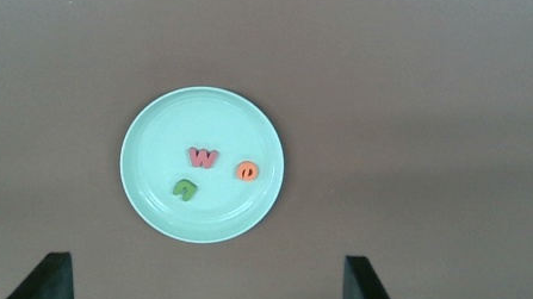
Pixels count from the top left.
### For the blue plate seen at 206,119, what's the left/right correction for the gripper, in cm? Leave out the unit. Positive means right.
-2.9

